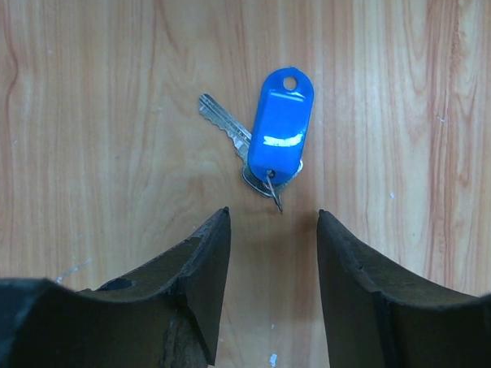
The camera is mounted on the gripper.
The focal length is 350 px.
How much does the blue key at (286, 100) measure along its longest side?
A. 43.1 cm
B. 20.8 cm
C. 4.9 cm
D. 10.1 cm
C
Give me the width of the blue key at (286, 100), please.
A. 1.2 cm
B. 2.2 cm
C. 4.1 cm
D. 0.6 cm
B
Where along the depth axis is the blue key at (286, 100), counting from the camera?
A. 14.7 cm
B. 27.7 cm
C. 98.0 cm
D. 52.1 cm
A
